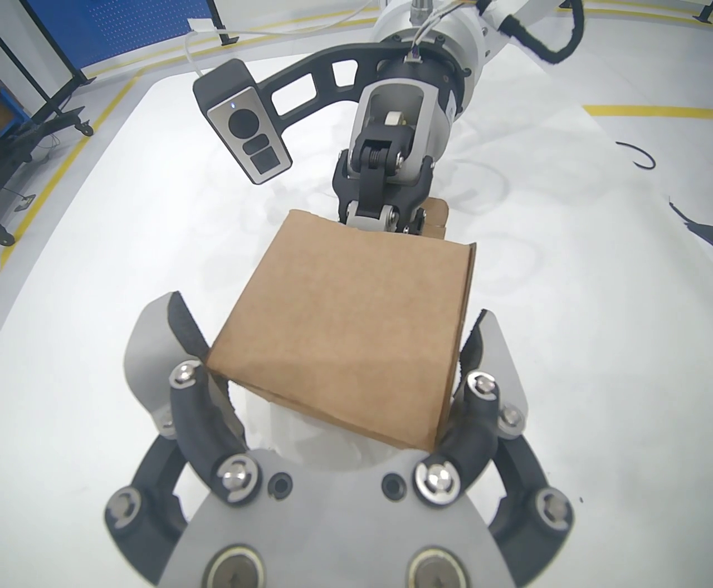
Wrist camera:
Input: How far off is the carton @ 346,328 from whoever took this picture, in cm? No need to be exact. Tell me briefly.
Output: The z-distance from the camera to the carton @ 346,328 is 9 centimeters.
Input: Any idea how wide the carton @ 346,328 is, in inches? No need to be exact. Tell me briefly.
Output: The carton @ 346,328 is approximately 3 inches in width.
